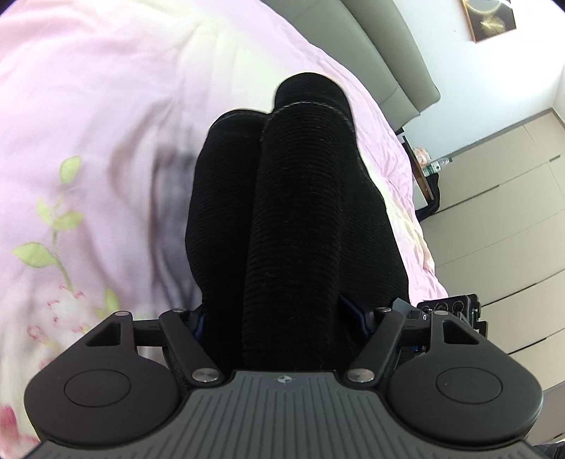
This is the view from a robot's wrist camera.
If you stretched a string from the black ribbed-knit pants located at column 300, row 219 straight to the pink bedspread located at column 106, row 106, how long would it be (cm)?

18.5

For the pink bedspread located at column 106, row 106 and the spot at column 438, row 59, which is farther from the camera?

spot at column 438, row 59

Need depth of the black ribbed-knit pants located at column 300, row 219 from the camera. In cm, please.

9.9

What distance is the spot at column 182, row 366 from the camera at (cm)?

6.2

